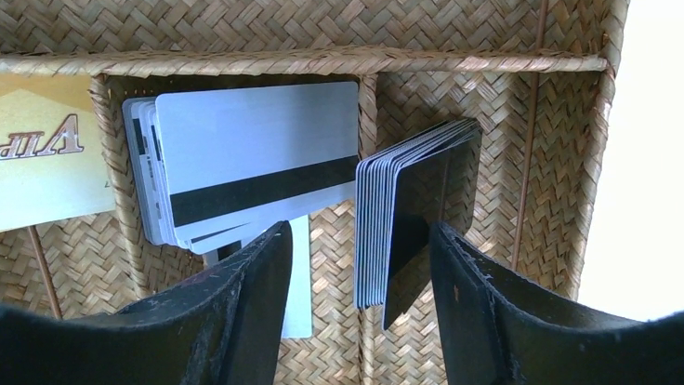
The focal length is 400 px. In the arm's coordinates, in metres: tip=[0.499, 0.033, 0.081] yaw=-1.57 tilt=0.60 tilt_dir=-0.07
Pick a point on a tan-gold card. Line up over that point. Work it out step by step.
Tan-gold card: pixel (41, 165)
Going straight down, the gripper lands at: (360, 228)
Error right in the picture ≈ -0.130 m
Error up in the picture ≈ 0.019 m
Picture right, in the arm's axes = (cos(yaw), sin(yaw)) = (cos(-1.57), sin(-1.57)) = (0.001, -1.000)
Picture up, in the arm's axes = (-sin(yaw), cos(yaw)) = (1.000, 0.001)
Move = error right × picture right + error up × picture up = -0.130 × (0.001, -1.000) + 0.019 × (1.000, 0.001) = (0.019, 0.130) m
New position = tip + move = (0.499, 0.033) + (0.019, 0.130) = (0.518, 0.163) m
Length of the move = √(0.019² + 0.130²) = 0.131 m
Lined up before moving (within 0.02 m)? 0.131 ≥ 0.02, so no
